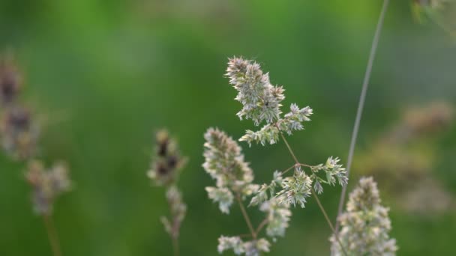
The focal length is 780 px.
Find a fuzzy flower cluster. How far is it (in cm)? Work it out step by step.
Position in the image: (169, 180)
Edges: (163, 129), (176, 240)
Span in pixels = sqrt((176 - 163)^2 + (240 - 129)^2) = 112 px
True span ≈ 4.6 cm
Distance = focal length * true span / span in pixels = 780 * 4.6 / 112 = 32.0 cm
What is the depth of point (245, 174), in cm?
27.3
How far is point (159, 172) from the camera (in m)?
0.320
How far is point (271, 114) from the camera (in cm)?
25.4
